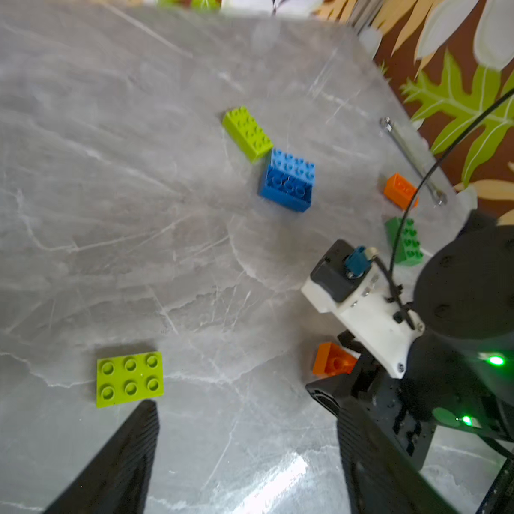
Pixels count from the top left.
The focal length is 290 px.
Is the lime brick near [131, 375] on the gripper's right or left side? -> Left
My fingers vs the orange lego brick near [399, 189]: how far apart, left to right (mm)? -> Right by 232 mm
